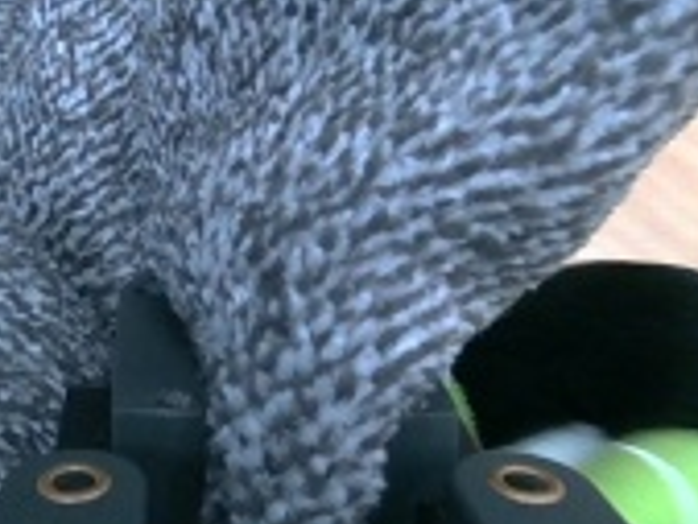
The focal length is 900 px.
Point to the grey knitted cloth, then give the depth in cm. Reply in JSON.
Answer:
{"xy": [373, 63], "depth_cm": 8.1}

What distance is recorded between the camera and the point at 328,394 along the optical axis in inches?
2.99

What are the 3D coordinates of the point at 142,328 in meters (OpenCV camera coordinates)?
(-0.020, 0.007, 0.087)

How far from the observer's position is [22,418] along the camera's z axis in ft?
0.300

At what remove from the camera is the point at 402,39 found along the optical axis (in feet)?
0.264

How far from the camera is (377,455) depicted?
7.8 cm

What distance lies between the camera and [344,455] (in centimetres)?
7.6

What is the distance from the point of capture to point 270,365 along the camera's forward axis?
0.077m

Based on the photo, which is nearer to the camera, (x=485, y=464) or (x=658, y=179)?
(x=485, y=464)

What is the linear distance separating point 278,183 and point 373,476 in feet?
0.087

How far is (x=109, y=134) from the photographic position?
0.099m

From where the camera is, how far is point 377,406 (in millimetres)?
77

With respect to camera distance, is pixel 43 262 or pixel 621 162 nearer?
pixel 621 162

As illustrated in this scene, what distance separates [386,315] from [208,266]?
17mm

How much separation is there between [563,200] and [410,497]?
0.028 metres

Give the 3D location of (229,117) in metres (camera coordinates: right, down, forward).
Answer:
(-0.011, -0.014, 0.085)

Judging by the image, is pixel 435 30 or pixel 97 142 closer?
pixel 435 30
